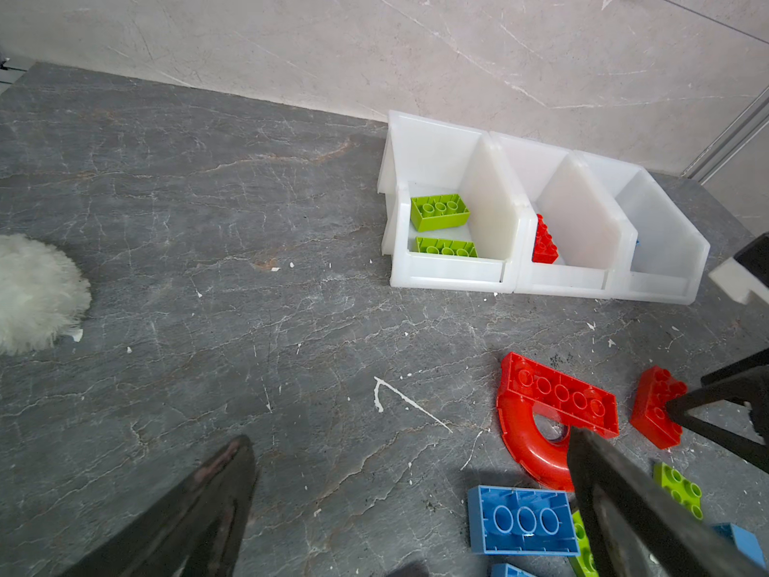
- An instruction says 'move ___ from the blue lego near <520, 521> to reach the lime green brick near <681, 487>' in the camera's view. Which word would make it wrong, left or right?
- left
- If the lime green brick near <681, 487> gets towed away from the middle of the image, which side goes first, right or left?
- right
